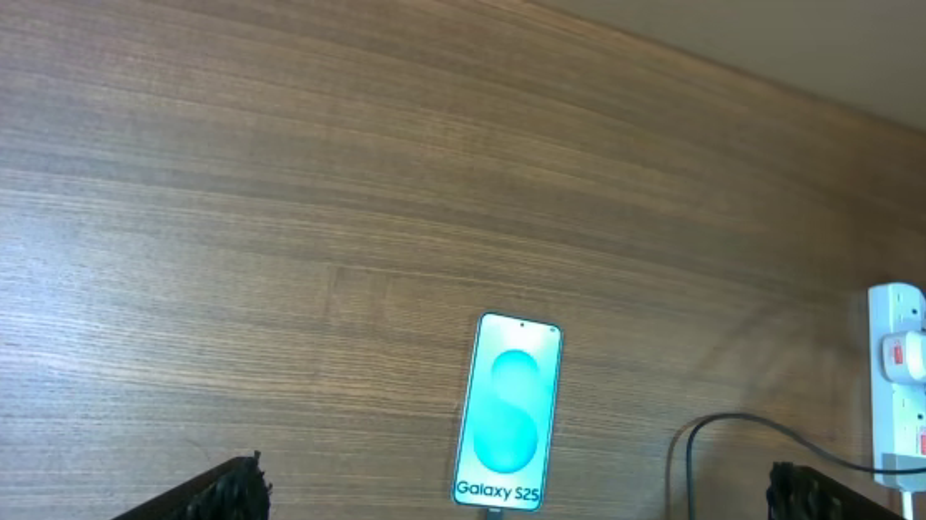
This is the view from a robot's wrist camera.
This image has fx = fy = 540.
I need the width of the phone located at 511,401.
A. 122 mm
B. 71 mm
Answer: B.
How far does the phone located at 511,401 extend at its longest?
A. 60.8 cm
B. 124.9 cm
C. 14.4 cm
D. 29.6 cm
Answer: C.
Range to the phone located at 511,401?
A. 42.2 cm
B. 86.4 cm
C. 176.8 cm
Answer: A.
